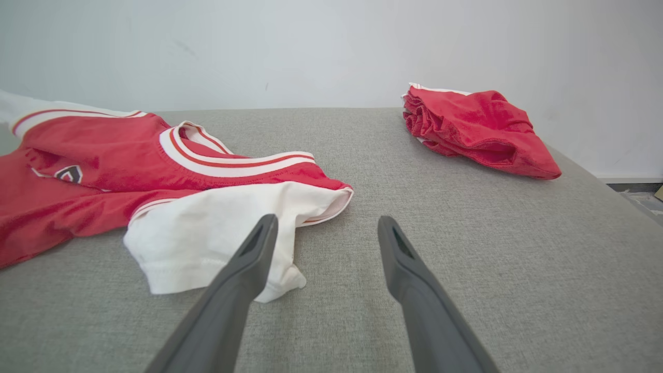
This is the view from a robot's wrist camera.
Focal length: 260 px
Input: Assess if pixel [113, 71] is at a larger distance from the camera than pixel [222, 121].
Options: No | Yes
Output: Yes
Input: Which is the closer of the two, pixel [196, 187] or pixel [411, 144]?
Options: pixel [411, 144] | pixel [196, 187]
Output: pixel [196, 187]
Input: Is pixel [469, 87] located more distant from the camera compared to pixel [132, 340]?
Options: No | Yes
Output: Yes
